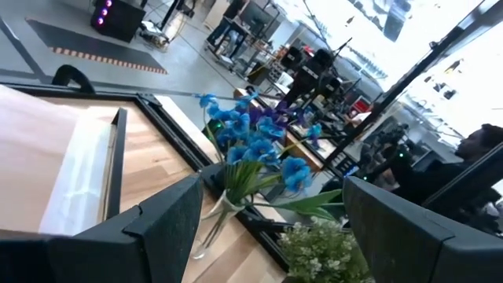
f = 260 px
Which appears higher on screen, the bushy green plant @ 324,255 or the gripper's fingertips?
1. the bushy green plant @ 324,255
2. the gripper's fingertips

2

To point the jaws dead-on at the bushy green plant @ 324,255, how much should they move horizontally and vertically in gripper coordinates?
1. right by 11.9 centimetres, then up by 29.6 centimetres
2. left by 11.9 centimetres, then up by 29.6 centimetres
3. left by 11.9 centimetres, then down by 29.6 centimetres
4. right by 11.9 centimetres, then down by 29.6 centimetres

4

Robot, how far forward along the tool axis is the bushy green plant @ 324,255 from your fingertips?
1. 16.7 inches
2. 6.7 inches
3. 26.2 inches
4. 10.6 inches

4

